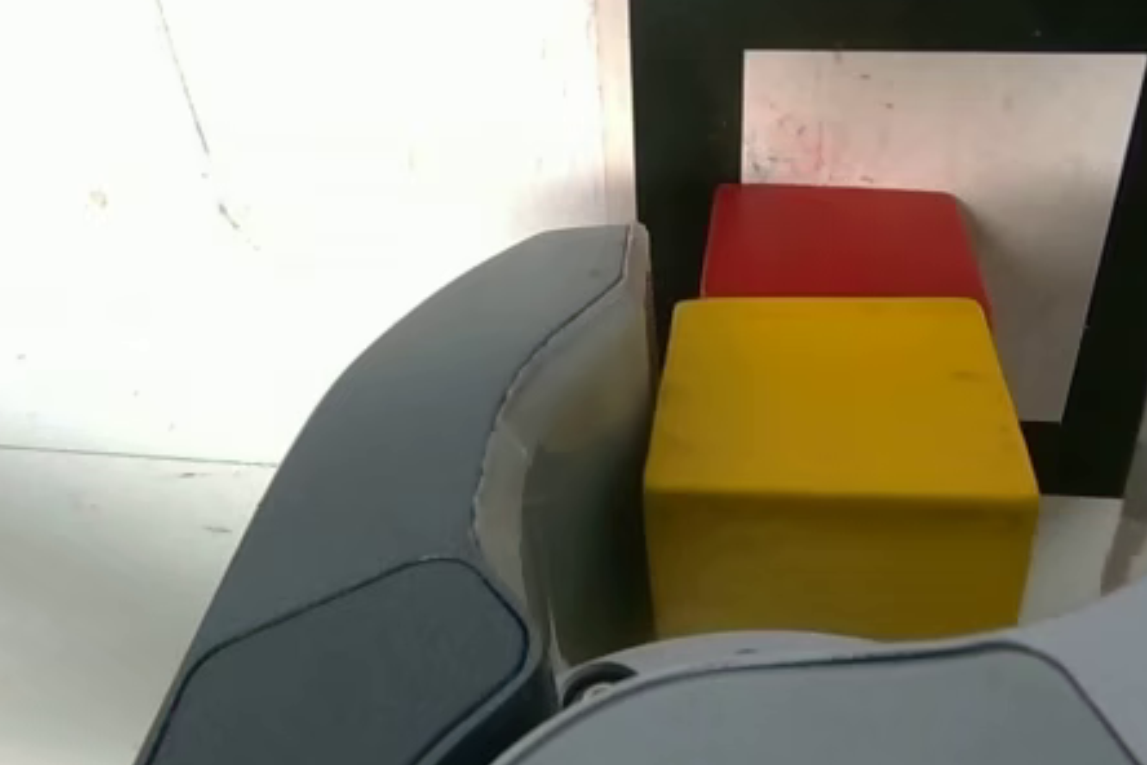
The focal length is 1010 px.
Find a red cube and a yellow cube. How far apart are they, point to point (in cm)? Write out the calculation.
Red cube: pixel (781, 239), depth ≈ 15.7 cm
Yellow cube: pixel (838, 469), depth ≈ 10.7 cm
Difference in the image plane ≈ 2.9 cm
Depth difference = 15.7 - 10.7 = 5.0 cm
Straight-line distance = sqrt(difference in the image plane^2 + depth difference^2) = sqrt(2.9^2 + 5.0^2) = 5.8 cm
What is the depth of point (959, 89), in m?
0.158
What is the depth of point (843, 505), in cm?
10.5
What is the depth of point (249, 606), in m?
0.073
